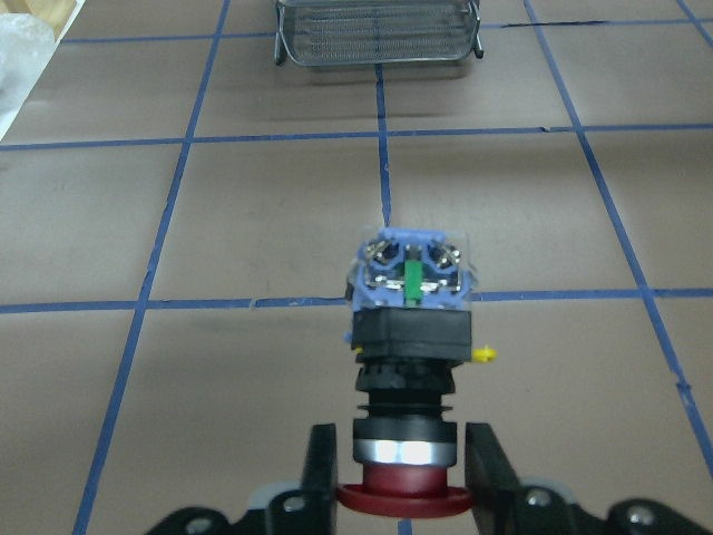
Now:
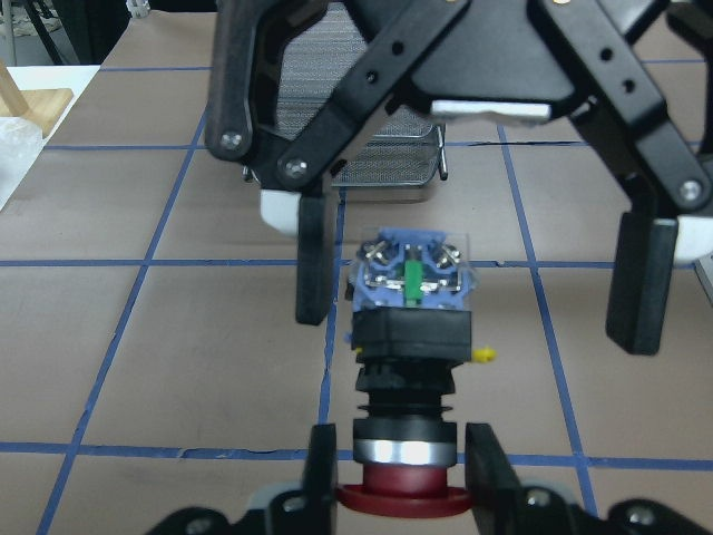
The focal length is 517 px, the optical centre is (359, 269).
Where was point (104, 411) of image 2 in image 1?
[168, 271]
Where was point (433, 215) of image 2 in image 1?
[472, 90]
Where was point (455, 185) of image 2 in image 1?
[491, 63]
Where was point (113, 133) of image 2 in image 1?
[131, 26]
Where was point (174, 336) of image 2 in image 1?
[228, 203]
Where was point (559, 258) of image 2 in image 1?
[604, 122]
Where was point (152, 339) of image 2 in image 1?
[205, 207]
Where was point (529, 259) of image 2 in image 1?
[574, 124]
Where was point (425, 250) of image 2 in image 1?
moved
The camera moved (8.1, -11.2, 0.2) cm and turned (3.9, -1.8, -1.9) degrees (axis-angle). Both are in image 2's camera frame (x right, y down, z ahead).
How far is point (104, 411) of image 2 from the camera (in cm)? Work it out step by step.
In image 1: (168, 271)
Lens distortion: small
Without the rotation = (168, 271) rotated by (-3.9, 1.8, 1.9) degrees = (185, 300)
Disparity in y = 300 - 411 = -111 px
Pixels from centre = 300 - 269 = 31 px
Depth = (focal length × move down - pixels from centre × move ahead) / disparity = (517 × (-11.2) - 31 × 0.2) / (-111) = (-5790.4 - 6.2) / (-111) = -5796.6 / (-111) = 52.2 cm
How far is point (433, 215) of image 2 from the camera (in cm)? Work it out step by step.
In image 1: (472, 90)
Lens distortion: small
Without the rotation = (472, 90) rotated by (-3.9, 1.8, 1.9) degrees = (492, 131)
Disparity in y = 131 - 215 = -84 px
Pixels from centre = 131 - 269 = -138 px
Depth = (focal length × move down - pixels from centre × move ahead) / disparity = (517 × (-11.2) - (-138) × 0.2) / (-84) = (-5790.4 - (-27.6)) / (-84) = -5762.8 / (-84) = 68.6 cm
